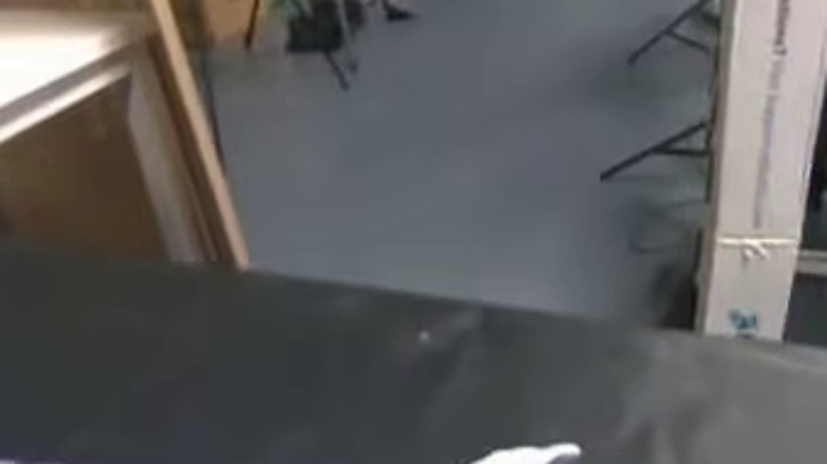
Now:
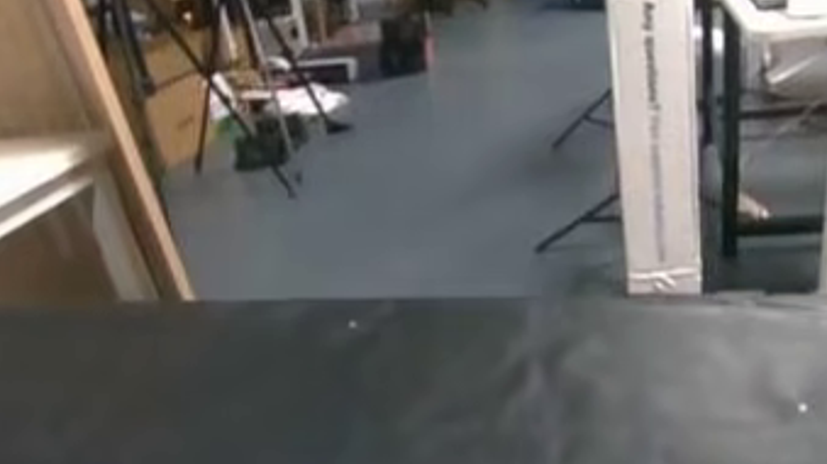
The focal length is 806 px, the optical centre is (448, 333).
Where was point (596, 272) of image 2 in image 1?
[665, 211]
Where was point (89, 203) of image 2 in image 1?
[124, 94]
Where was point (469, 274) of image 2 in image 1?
[525, 196]
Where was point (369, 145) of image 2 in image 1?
[431, 39]
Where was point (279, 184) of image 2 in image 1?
[331, 72]
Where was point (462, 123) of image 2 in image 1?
[532, 23]
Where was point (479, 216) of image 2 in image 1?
[541, 131]
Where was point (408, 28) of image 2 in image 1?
out of view
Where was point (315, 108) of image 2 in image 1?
out of view
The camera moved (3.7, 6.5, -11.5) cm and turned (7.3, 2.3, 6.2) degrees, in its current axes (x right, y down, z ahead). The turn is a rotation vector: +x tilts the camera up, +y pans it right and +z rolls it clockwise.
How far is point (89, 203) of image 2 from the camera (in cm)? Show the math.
Same point in image 1: (124, 94)
Lens distortion: small
Without the rotation = (124, 94) rotated by (-7.3, -2.3, -6.2) degrees = (77, 236)
Parallax in y = 236 - 203 = 33 px
Pixels from centre = 236 - 333 = -97 px
Depth = (focal length * move down - pixels from centre * move ahead) / parallax = (806 * 6.5 - (-97) * (-11.5)) / 33 = (5239 - 1115.5) / 33 = 4123.5 / 33 = 125.0 cm
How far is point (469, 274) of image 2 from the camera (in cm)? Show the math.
Same point in image 1: (525, 196)
Lens distortion: small
Without the rotation = (525, 196) rotated by (-7.3, -2.3, -6.2) degrees = (482, 294)
Parallax in y = 294 - 274 = 20 px
Pixels from centre = 294 - 333 = -39 px
Depth = (focal length * move down - pixels from centre * move ahead) / parallax = (806 * 6.5 - (-39) * (-11.5)) / 20 = (5239 - 448.5) / 20 = 4790.5 / 20 = 239.5 cm
